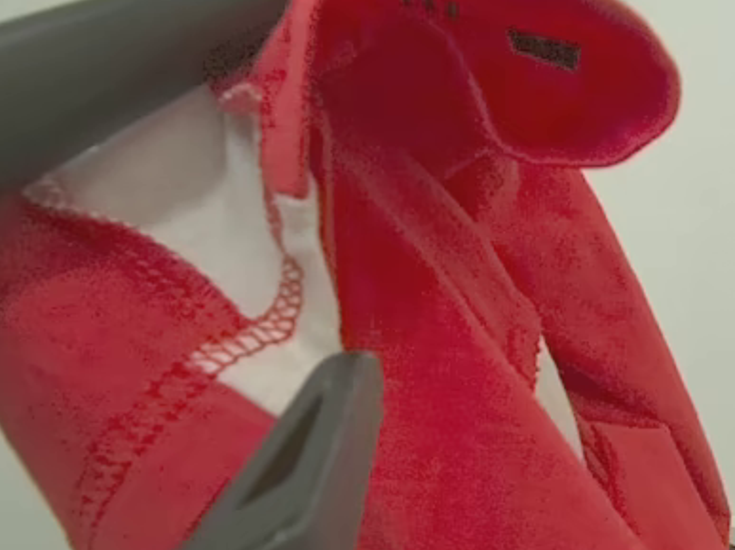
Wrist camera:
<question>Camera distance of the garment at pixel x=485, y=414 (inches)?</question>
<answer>5.3</answer>
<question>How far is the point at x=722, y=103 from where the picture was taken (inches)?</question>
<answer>26.3</answer>
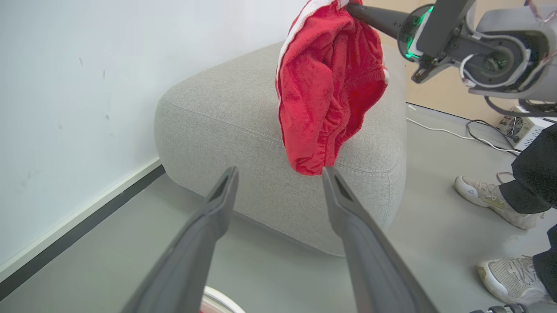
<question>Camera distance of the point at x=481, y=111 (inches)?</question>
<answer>48.0</answer>
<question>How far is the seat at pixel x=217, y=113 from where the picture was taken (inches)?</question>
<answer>16.1</answer>
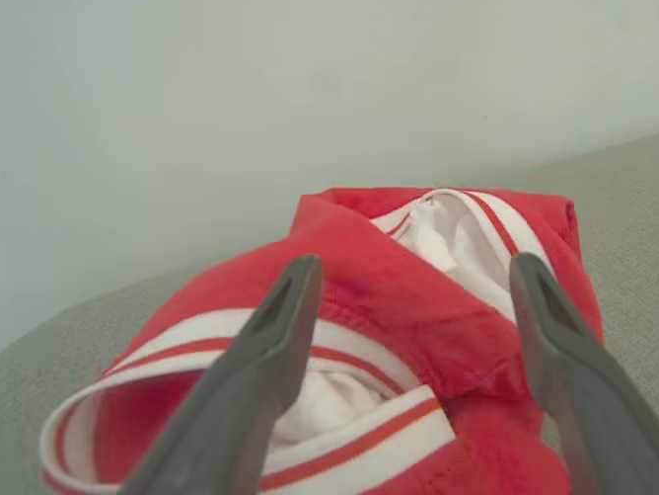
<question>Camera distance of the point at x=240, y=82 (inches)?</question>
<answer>17.3</answer>
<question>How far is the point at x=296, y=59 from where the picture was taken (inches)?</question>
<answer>17.5</answer>
